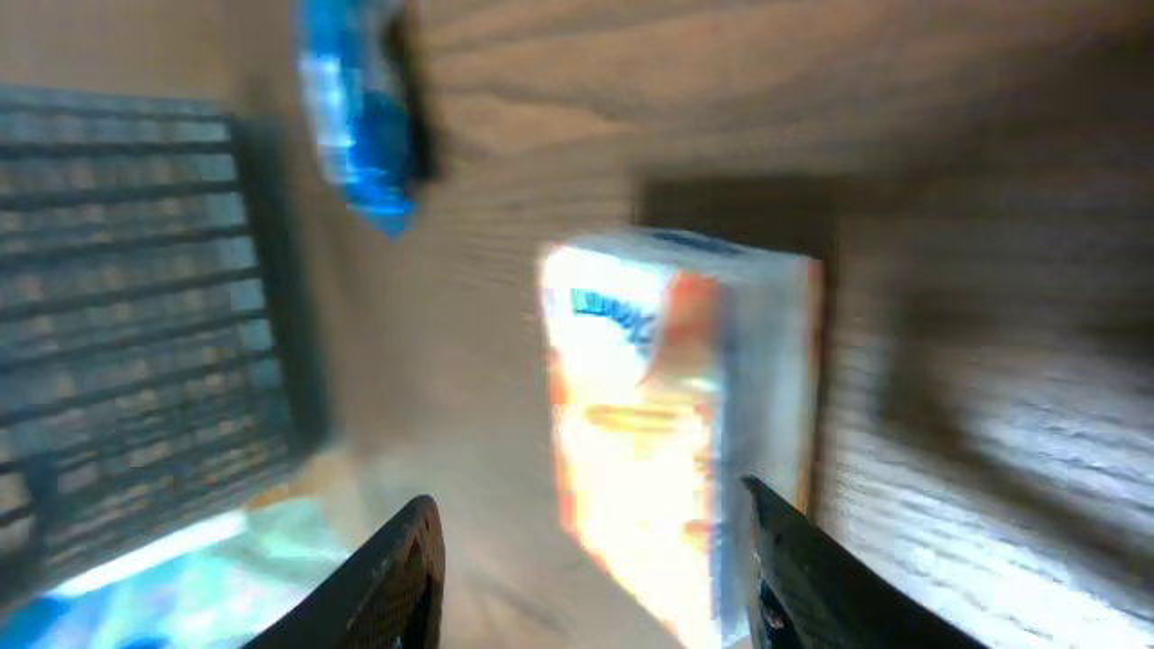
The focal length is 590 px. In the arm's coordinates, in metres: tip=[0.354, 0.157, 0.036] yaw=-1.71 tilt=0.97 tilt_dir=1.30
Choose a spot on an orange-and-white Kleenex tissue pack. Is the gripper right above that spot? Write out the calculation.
Orange-and-white Kleenex tissue pack: at (678, 307)
Spot straight below the gripper: (675, 490)
Offset right in the picture ≈ -0.002 m
Offset up in the picture ≈ 0.035 m
Picture right, in the arm's axes = (cos(yaw), sin(yaw)) = (cos(-1.71), sin(-1.71)) = (-0.139, -0.990)
Picture up, in the arm's axes = (-sin(yaw), cos(yaw)) = (0.990, -0.139)
Move = offset right × picture right + offset up × picture up = -0.002 × (-0.139, -0.990) + 0.035 × (0.990, -0.139) = (0.035, -0.003) m
Goal = tip + move = (0.354, 0.157) + (0.035, -0.003) = (0.389, 0.154) m
Length of the move = √(0.035² + (-0.003)²) = 0.035 m
Lined up (within 0.02 m)? 0.035 ≥ 0.02, so no
